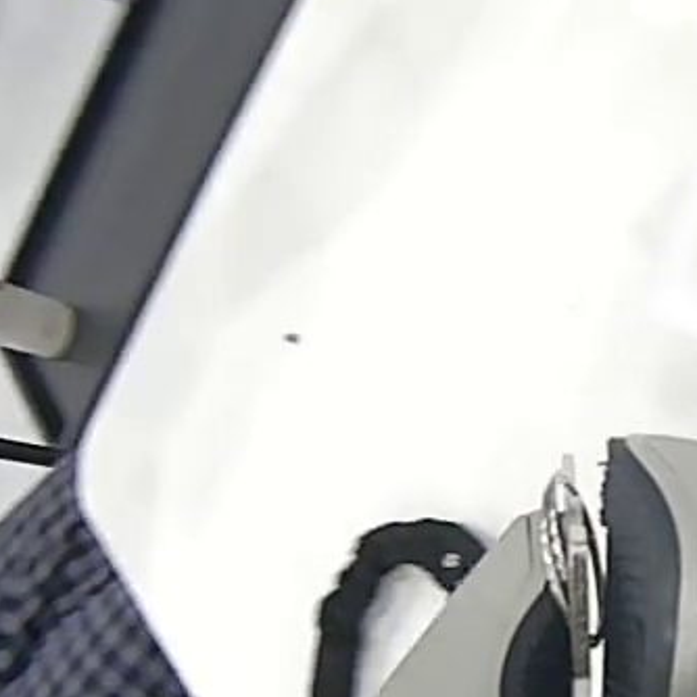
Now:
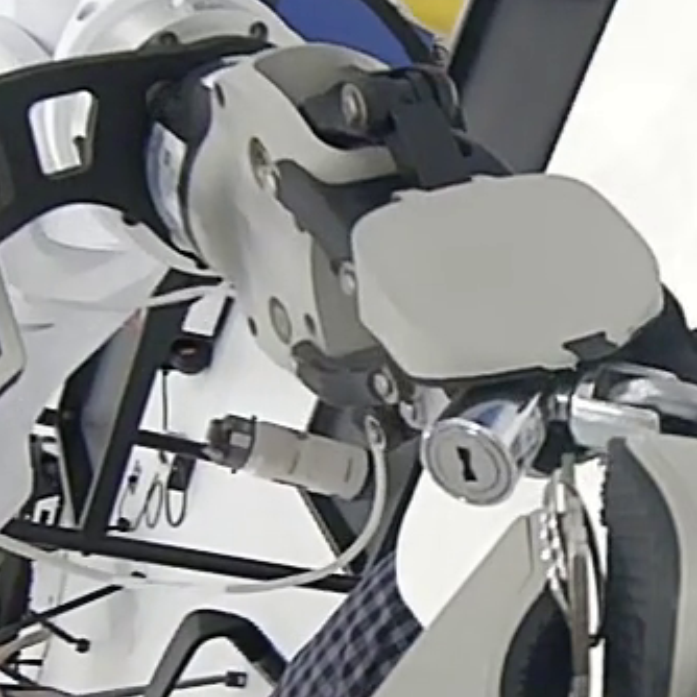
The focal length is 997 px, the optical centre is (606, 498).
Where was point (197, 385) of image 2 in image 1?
out of view
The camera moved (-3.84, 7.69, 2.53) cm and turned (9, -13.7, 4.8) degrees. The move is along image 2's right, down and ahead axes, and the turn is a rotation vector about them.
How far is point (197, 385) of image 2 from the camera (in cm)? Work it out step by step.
Same point in image 1: out of view, so can't triangulate
Estimated depth: about 318.2 cm
